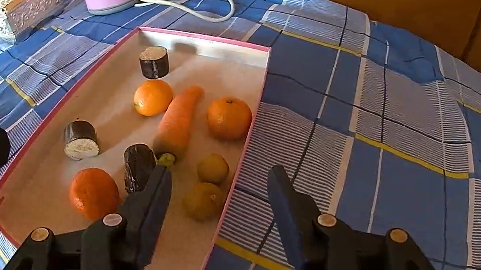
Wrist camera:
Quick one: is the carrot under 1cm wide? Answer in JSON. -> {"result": false}
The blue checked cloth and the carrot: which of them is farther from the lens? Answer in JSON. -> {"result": "blue checked cloth"}
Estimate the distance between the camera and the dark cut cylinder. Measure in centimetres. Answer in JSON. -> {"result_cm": 17}
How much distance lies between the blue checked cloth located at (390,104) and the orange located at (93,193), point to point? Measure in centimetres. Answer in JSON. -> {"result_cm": 33}
